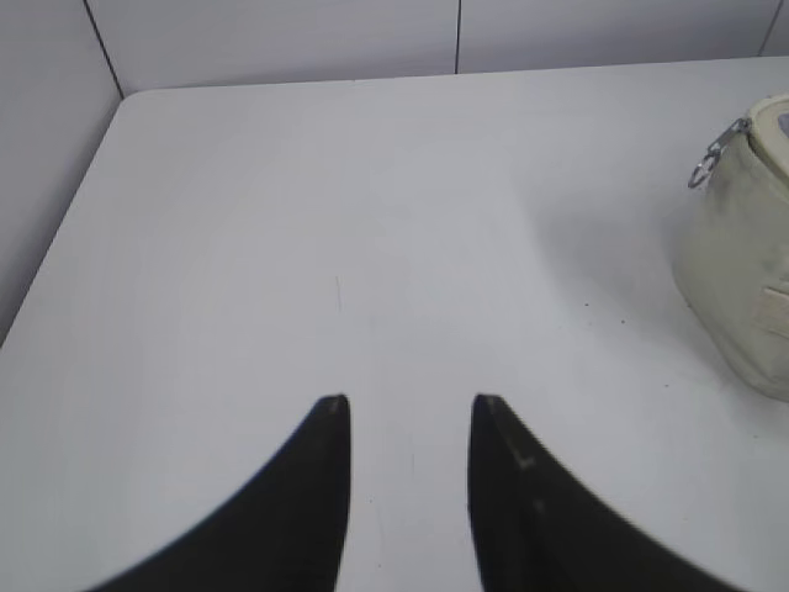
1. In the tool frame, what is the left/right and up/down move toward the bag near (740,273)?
Go 21.7 cm right and 6.3 cm down.
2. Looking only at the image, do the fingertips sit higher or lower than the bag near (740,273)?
The fingertips are lower in the image.
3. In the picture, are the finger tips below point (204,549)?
No.
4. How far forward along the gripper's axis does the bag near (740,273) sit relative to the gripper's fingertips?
26.9 cm along the approach axis.
